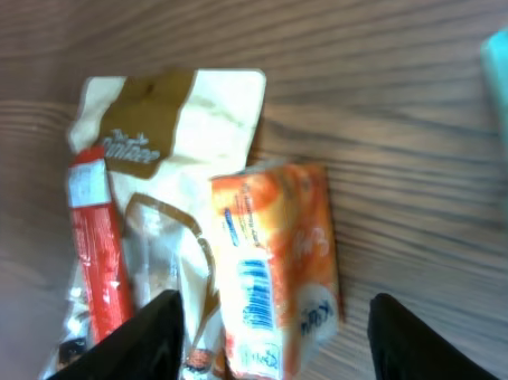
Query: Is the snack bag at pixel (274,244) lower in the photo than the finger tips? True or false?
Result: False
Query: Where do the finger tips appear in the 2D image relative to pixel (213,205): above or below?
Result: Below
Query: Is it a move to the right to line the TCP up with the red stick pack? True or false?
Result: False
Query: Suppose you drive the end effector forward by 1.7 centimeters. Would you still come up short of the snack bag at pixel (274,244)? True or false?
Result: True
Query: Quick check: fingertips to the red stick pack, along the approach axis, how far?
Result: 10.3 centimeters
